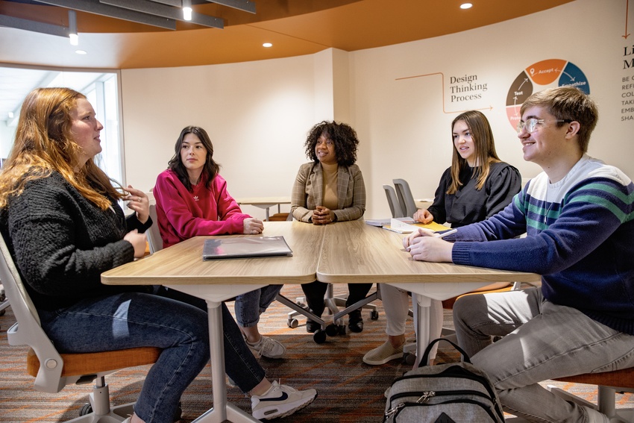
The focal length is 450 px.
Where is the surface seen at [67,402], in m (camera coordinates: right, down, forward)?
(-1.19, 0.91, 2.14)

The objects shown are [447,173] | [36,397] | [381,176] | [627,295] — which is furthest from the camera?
[381,176]

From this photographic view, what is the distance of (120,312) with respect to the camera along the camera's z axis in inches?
56.7

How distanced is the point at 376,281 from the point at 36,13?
5439 millimetres

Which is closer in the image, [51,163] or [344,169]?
[51,163]

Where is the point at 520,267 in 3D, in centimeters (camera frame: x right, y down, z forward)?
(58, 16, 128)

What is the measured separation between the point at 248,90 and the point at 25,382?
503cm

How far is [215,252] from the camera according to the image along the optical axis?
164cm

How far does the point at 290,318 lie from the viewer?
3227 mm

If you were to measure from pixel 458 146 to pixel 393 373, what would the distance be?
52.5 inches

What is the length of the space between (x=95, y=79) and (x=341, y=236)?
633 centimetres

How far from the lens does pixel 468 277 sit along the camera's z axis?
1.27 meters

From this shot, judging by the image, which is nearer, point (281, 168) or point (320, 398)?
point (320, 398)

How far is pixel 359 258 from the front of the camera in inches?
60.7

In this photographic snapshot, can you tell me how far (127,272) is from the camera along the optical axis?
1.41m

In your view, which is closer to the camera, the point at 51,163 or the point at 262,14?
the point at 51,163

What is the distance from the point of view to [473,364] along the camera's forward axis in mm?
1424

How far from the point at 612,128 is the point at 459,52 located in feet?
6.30

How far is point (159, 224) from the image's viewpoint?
2389 millimetres

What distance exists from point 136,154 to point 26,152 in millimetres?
5767

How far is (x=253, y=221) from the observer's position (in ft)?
7.66

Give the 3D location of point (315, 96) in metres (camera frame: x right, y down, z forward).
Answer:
(-0.03, -1.61, 6.28)

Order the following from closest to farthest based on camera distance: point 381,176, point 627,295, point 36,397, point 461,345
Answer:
1. point 627,295
2. point 461,345
3. point 36,397
4. point 381,176
